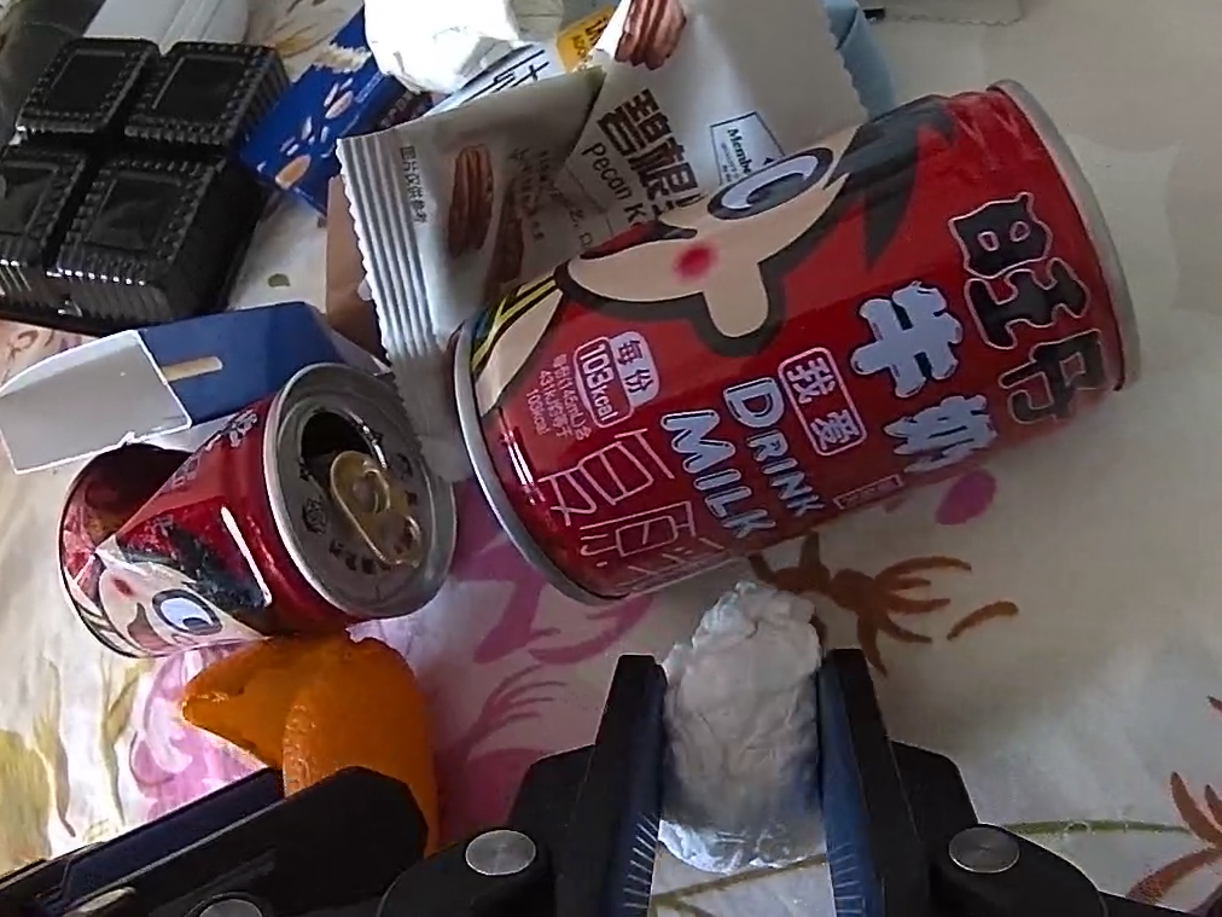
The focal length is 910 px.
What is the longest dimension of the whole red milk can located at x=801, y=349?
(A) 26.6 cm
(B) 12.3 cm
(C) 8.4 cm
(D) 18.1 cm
C

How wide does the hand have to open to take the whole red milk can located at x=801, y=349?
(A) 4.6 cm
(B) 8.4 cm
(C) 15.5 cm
A

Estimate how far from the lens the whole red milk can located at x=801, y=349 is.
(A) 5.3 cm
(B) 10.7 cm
B

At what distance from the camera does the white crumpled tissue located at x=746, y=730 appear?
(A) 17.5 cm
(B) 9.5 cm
B

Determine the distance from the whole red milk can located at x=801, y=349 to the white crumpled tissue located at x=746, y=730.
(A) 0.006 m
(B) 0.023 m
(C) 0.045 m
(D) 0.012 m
C

